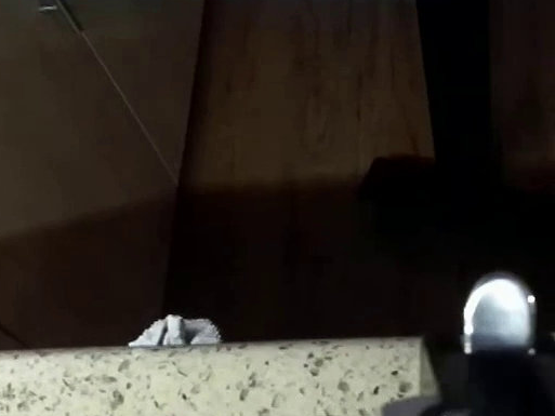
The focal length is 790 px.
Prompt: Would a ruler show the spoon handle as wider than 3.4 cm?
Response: no

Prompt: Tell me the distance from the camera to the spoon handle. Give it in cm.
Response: 15.9 cm

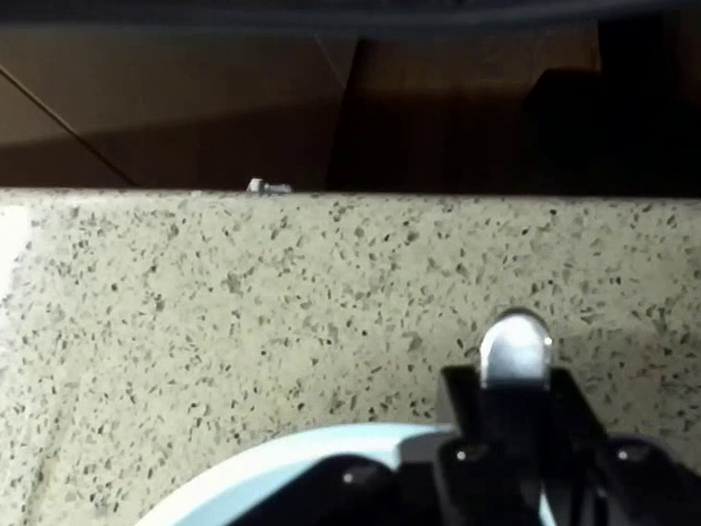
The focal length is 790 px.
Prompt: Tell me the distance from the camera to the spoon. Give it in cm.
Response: 15.7 cm

